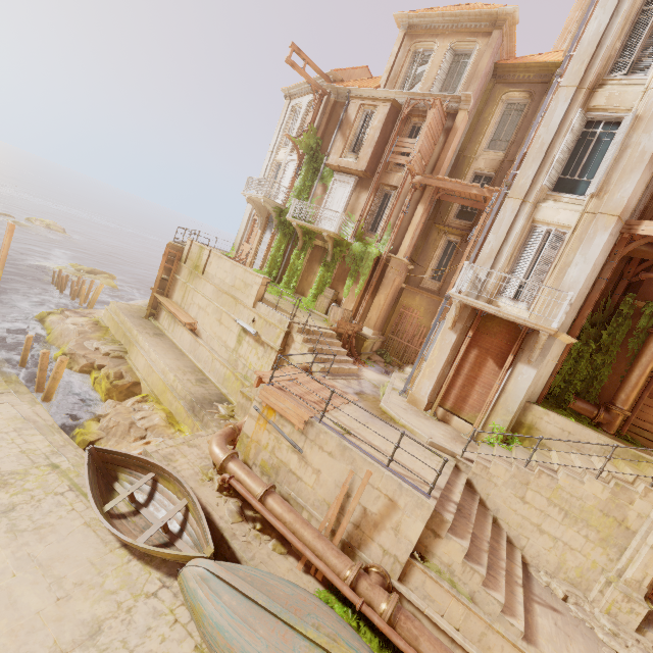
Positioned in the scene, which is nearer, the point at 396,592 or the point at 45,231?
the point at 396,592

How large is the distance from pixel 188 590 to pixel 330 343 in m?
9.77

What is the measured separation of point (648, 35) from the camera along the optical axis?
10.3 m

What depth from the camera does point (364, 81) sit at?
1952 cm

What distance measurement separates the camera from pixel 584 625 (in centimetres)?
733

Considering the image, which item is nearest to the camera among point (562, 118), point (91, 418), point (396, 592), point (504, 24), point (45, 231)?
point (396, 592)

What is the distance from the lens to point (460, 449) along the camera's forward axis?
10281 mm

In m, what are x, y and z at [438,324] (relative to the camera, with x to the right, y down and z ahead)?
(4.31, -0.06, 12.60)

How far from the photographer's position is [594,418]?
1123cm

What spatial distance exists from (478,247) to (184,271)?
52.7 ft

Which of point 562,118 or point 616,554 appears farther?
point 562,118

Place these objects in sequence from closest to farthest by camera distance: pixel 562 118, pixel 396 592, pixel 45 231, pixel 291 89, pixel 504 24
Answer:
pixel 396 592, pixel 562 118, pixel 504 24, pixel 291 89, pixel 45 231

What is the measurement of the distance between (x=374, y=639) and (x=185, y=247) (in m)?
19.9

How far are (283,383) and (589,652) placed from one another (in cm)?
899

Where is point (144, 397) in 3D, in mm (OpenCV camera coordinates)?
(-8528, 3321, 15289)

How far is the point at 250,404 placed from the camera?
13.3 meters

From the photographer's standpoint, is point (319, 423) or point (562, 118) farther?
point (562, 118)

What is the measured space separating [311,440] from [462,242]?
1413cm

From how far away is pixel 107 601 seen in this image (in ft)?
21.8

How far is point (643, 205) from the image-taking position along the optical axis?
37.7 feet

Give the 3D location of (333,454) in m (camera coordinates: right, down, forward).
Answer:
(0.17, 3.22, 8.20)

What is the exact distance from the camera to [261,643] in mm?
5812

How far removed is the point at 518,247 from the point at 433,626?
11351 mm
